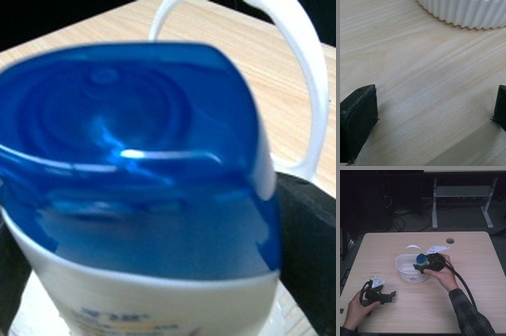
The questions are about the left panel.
Input: how far is point <174, 16> from point <325, 274> in real life
Measure in mm. Answer in JSON.
Output: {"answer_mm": 434}
Input: Depth of point <227, 21> from the viewer (mm)? Answer in JSON.
Output: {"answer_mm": 438}
Input: How far from point <227, 21> is point <332, 242> (mm)? Answer in JSON.
Output: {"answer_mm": 414}
Input: In terms of distance from the camera, does point <332, 242> exceed point <150, 5>? Answer in JSON.
Output: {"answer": false}
